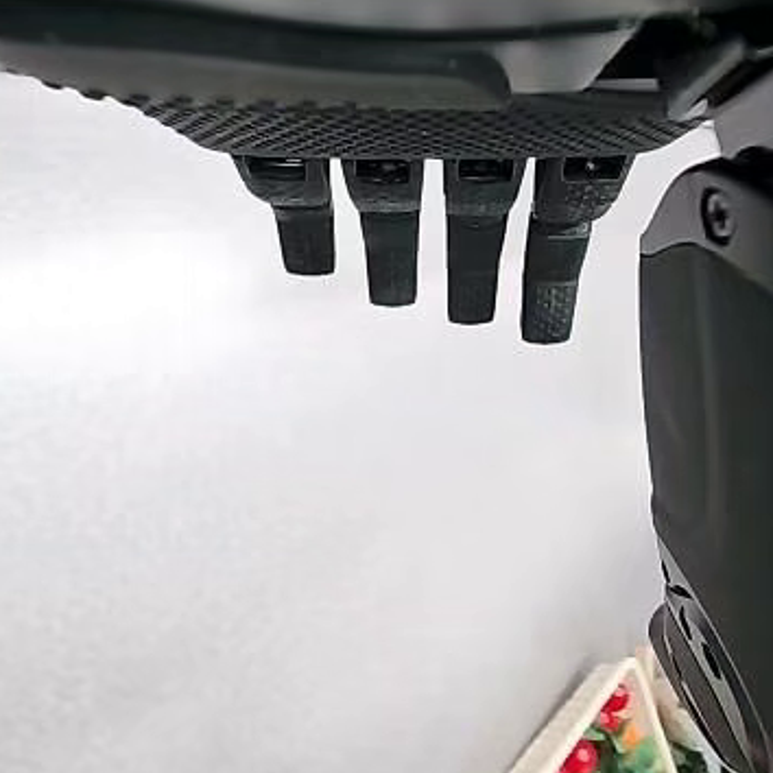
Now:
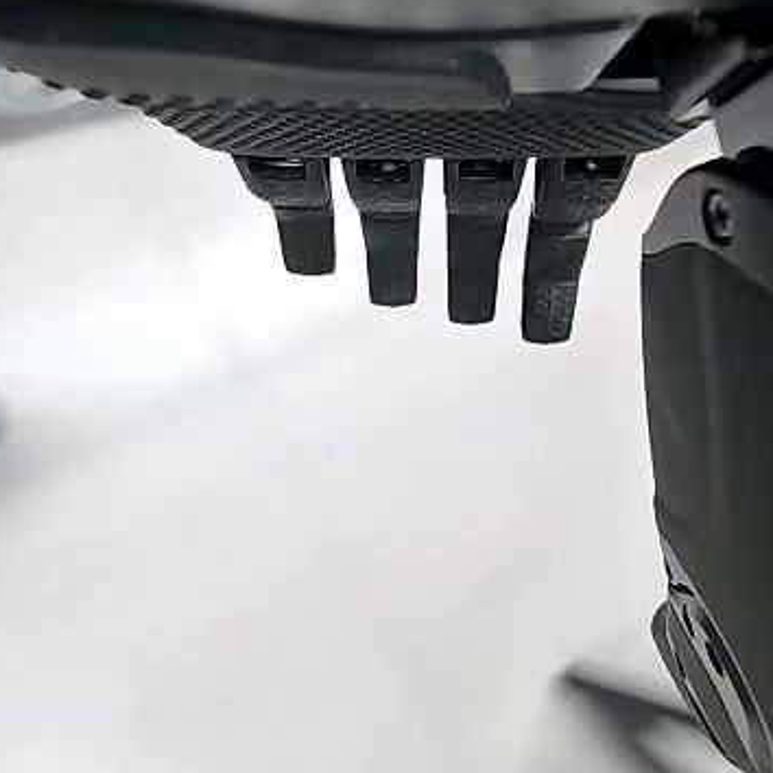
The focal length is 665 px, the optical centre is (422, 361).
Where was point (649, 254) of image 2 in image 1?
on the gripper
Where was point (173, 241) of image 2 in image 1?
out of view
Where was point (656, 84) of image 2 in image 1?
on the gripper
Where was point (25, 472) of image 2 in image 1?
out of view
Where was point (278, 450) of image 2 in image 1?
out of view
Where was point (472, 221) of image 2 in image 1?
on the gripper
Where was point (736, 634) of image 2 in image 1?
on the gripper
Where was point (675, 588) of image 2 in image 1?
on the gripper
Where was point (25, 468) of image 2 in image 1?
out of view
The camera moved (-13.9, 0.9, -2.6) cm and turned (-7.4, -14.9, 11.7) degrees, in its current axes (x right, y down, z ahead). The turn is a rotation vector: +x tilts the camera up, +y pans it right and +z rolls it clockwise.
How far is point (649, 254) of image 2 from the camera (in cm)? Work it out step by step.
Match in image 1: it moves with the camera, so can't triangulate
Estimated depth ~ 9.4 cm
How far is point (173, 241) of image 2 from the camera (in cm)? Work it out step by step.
Match in image 1: out of view, so can't triangulate
Estimated depth ~ 61.4 cm
